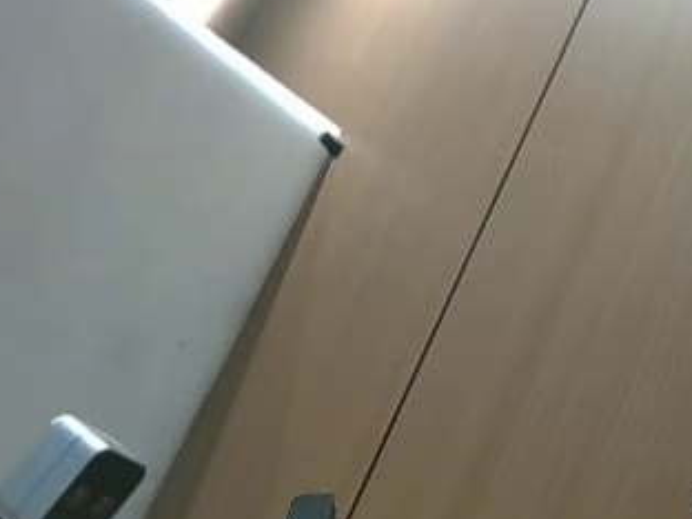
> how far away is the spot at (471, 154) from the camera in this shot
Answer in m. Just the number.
0.790
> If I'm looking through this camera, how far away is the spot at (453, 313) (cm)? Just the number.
69.3
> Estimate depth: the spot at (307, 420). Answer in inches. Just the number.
31.1
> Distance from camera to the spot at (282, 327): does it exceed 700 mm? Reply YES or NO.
YES
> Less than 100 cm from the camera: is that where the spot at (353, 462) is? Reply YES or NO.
YES
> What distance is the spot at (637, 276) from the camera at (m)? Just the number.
0.547
